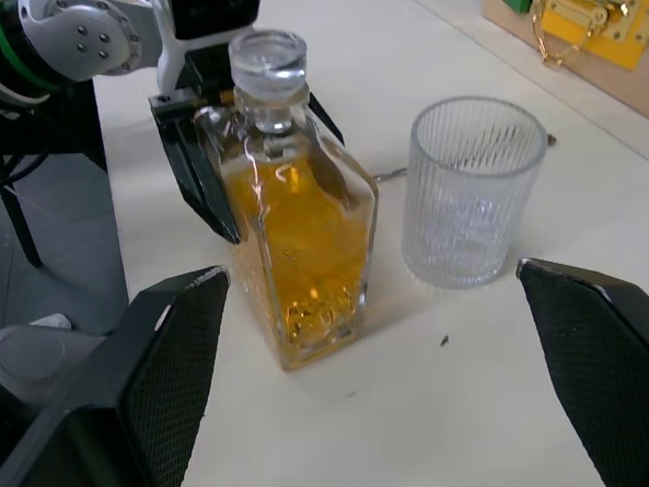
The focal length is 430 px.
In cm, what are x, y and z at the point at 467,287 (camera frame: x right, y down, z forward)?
(8.8, 2.7, 26.1)

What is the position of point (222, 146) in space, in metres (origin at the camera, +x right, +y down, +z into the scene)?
(-0.043, -0.041, 0.184)

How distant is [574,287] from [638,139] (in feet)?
1.12

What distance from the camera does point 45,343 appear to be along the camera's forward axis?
40.7 centimetres

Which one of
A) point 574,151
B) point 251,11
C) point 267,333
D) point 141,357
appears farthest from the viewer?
point 574,151

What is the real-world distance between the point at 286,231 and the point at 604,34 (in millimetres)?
360

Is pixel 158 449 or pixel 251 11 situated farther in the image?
pixel 251 11

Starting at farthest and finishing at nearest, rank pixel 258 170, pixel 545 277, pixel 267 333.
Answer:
1. pixel 267 333
2. pixel 258 170
3. pixel 545 277

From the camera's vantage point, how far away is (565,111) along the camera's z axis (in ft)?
1.21

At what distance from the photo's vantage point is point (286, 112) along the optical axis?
0.15m

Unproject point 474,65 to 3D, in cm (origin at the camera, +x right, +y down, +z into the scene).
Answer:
(15.1, -17.9, 42.6)

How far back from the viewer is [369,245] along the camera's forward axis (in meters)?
0.20

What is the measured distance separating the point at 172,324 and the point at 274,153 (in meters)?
0.10

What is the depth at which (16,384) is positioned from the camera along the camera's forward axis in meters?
0.37

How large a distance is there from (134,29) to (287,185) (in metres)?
0.18

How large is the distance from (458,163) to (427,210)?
50 millimetres

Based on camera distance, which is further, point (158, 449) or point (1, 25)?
point (1, 25)

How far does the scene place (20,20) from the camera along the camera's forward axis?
25.1 cm

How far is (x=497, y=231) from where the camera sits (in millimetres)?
226

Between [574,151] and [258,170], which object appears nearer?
[258,170]

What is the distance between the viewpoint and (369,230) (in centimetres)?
18.8

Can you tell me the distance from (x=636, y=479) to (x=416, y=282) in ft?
0.67

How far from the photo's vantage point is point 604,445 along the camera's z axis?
72mm
